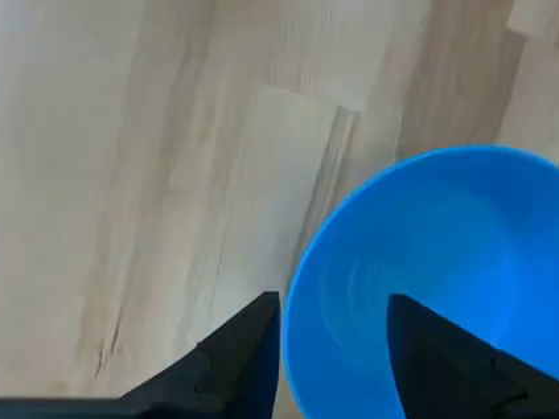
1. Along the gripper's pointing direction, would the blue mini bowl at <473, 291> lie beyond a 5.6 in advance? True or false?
False.
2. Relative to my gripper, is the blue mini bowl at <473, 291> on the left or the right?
Right.
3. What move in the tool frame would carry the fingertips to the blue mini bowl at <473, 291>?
Right 2.4 in, then down 1.0 in, then forward 2.6 in.
